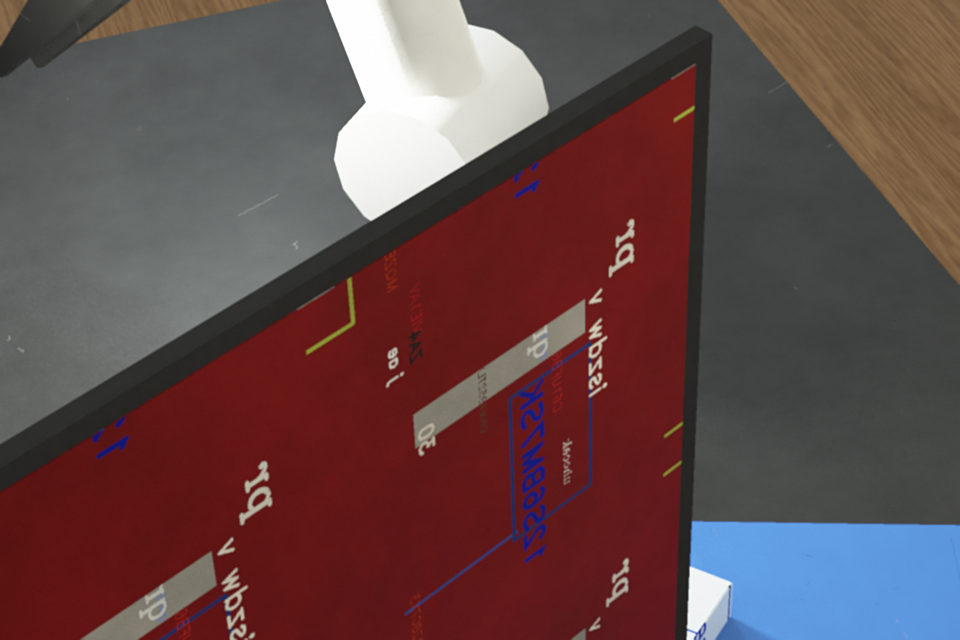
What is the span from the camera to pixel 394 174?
124.8cm

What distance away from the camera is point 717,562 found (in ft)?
3.958

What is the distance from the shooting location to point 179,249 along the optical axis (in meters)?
1.439

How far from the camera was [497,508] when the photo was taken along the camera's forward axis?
0.801 m

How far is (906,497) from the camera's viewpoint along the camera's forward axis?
1241 mm

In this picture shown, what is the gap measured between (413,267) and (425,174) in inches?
21.29

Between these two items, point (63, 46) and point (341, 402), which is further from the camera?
point (63, 46)

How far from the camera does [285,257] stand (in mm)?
1429

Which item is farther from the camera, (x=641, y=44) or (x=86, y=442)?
(x=641, y=44)

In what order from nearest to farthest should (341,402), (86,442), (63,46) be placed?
(86,442) < (341,402) < (63,46)

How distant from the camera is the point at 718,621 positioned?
3.798 ft

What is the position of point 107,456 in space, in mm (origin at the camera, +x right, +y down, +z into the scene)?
(-107, 39, 636)

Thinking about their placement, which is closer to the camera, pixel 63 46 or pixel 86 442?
pixel 86 442

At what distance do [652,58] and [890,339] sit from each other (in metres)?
0.632

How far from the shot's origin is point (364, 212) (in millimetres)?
1277

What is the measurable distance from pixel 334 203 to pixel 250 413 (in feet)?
2.643

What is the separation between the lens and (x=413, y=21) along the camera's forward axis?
3.965 feet

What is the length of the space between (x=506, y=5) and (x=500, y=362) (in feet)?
3.058

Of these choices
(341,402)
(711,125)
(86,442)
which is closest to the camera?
(86,442)

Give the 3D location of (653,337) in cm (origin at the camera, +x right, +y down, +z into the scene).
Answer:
(6.5, 0.7, 82.7)

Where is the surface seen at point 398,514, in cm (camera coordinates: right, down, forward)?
(-2.8, 6.7, 75.7)

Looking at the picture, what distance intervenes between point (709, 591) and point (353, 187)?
0.313 meters

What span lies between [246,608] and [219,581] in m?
0.021
